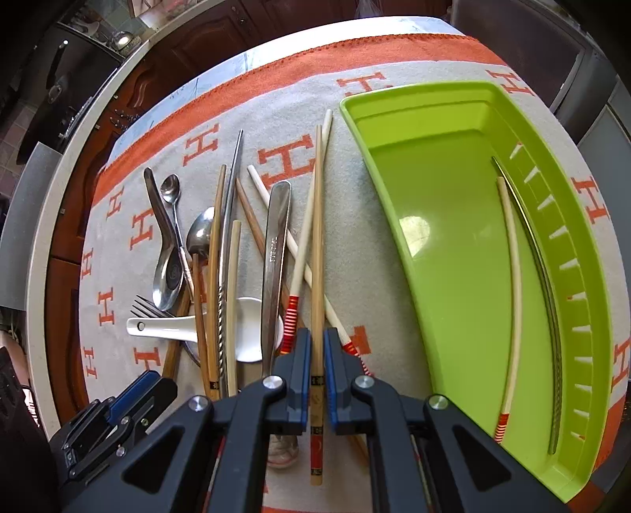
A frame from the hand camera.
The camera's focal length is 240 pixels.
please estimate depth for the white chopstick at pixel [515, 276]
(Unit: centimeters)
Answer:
10.8 cm
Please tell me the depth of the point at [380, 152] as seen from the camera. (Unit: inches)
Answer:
5.9 in
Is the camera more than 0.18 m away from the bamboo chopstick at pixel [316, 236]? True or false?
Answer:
False
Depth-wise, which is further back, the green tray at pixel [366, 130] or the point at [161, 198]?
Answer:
The point at [161, 198]
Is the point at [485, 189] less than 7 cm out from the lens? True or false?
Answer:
False
